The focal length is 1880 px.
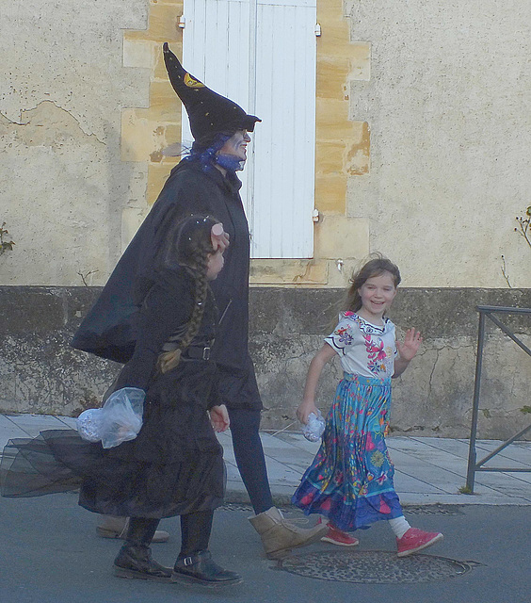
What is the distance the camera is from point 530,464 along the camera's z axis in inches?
484

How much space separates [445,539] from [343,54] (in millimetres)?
7382

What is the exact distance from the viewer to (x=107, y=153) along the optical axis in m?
14.7

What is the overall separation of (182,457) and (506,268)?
9591 millimetres

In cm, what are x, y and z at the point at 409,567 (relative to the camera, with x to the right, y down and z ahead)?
(58, 107, 757)

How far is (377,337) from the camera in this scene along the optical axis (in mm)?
8109

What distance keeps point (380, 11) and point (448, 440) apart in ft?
12.5

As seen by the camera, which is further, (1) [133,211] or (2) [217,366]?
(1) [133,211]

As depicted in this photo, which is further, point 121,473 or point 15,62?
point 15,62

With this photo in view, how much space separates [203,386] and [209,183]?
111cm

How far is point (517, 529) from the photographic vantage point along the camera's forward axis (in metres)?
9.01

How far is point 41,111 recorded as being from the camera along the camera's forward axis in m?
14.5

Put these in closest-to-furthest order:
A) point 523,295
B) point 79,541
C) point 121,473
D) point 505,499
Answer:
1. point 121,473
2. point 79,541
3. point 505,499
4. point 523,295

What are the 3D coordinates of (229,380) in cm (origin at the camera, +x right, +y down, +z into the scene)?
(-14, 31, 752)

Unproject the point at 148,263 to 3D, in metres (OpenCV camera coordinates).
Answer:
(-0.45, -0.15, 7.17)

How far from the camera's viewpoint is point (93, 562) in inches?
287

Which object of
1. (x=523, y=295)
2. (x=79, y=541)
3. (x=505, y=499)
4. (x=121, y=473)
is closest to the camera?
(x=121, y=473)

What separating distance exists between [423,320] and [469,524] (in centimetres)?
482

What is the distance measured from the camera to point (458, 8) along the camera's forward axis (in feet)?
51.3

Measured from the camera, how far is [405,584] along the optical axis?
7.12 meters

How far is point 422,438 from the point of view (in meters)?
13.6

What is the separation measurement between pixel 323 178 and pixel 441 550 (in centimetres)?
741

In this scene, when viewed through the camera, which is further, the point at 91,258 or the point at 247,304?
the point at 91,258
